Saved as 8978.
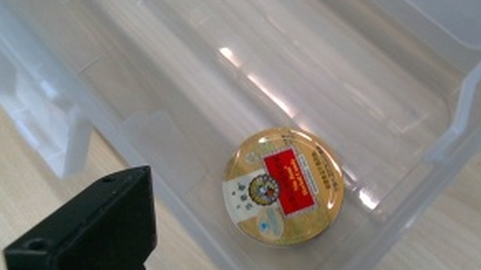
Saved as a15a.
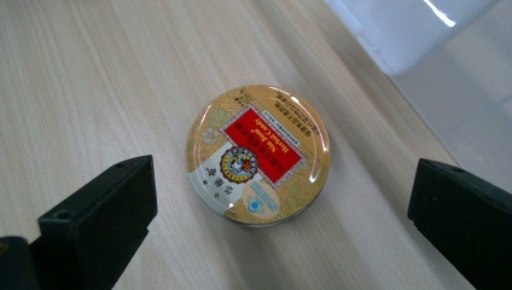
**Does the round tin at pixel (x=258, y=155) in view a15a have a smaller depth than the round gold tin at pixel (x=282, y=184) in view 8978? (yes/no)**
Yes

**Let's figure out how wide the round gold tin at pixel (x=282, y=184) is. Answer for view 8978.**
2.7 inches

